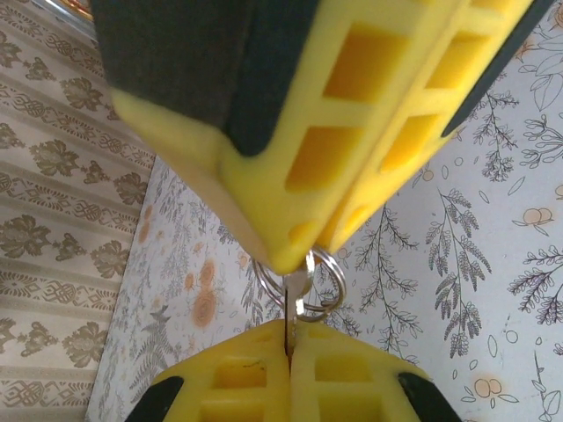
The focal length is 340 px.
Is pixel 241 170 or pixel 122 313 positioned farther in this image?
pixel 122 313

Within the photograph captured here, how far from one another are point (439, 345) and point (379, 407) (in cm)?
17.4

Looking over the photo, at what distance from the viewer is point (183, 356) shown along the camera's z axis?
0.389 meters

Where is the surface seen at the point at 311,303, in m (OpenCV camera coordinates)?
(0.023, 0.077, 0.286)

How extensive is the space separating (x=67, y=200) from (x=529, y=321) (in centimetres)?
64.0

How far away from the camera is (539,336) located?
176mm

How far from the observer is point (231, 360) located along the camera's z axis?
0.072 meters

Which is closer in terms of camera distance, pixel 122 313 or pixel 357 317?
pixel 357 317

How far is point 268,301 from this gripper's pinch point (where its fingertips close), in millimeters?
236

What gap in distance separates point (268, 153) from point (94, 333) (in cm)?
63.9

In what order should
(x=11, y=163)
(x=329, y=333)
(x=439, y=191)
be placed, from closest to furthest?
(x=329, y=333)
(x=439, y=191)
(x=11, y=163)

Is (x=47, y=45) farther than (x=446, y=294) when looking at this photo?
Yes

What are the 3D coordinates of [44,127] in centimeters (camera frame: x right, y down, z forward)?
(-40.7, -14.2, 57.5)

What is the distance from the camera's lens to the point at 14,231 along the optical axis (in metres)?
0.512

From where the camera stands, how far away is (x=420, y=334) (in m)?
0.217

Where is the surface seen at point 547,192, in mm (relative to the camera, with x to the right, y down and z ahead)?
(152, -11, 195)

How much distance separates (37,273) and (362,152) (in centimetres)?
62.3

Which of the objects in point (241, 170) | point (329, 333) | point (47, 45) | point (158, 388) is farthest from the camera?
point (47, 45)

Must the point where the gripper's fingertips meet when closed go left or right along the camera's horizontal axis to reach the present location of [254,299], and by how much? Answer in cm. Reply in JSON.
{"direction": "left", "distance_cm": 3.1}

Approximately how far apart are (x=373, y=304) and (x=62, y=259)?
518mm

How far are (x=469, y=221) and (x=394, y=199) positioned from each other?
5.9cm

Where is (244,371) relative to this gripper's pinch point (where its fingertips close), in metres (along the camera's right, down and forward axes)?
(-0.010, 0.000, -0.020)

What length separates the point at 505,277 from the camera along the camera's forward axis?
19.5 cm

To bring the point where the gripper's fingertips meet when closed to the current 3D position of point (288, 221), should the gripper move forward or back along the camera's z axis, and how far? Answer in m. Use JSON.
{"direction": "back", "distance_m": 0.046}

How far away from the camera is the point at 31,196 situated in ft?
1.765

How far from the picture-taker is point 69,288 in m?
0.544

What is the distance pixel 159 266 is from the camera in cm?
51.2
